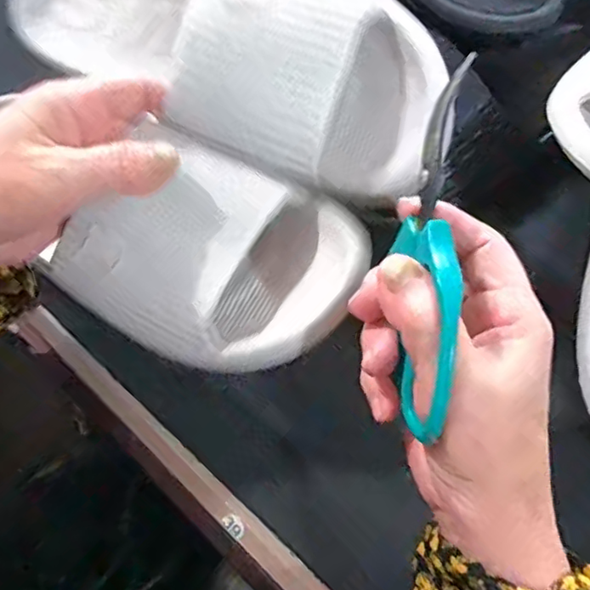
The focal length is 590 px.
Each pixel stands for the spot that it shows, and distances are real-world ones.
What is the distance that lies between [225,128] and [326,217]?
0.219 feet

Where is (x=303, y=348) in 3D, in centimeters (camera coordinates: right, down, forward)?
(0.4, 2.4, 28.0)

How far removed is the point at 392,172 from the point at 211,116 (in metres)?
0.09

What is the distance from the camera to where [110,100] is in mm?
259

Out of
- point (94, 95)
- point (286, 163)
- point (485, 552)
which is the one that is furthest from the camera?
point (286, 163)

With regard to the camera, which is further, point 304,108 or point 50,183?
point 304,108

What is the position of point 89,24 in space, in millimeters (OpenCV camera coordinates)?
(-123, -162, 341)

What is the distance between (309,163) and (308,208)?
0.080ft

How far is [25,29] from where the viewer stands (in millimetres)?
345

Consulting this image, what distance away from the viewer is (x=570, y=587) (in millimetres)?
224

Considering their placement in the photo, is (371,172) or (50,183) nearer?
(50,183)

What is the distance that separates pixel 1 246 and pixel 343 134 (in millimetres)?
168

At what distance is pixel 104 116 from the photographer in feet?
0.86

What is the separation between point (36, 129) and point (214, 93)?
0.08 metres

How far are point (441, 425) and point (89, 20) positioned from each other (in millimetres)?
300

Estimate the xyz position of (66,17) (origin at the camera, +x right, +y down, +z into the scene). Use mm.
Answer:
(-137, -166, 342)

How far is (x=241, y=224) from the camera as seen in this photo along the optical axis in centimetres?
27.8

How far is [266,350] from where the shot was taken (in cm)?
28.3

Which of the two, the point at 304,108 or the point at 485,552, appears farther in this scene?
the point at 304,108

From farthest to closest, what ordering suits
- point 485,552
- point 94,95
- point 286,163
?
point 286,163, point 94,95, point 485,552

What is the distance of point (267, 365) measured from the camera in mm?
284

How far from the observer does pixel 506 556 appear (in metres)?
0.23

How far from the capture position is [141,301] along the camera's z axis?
28.6 cm
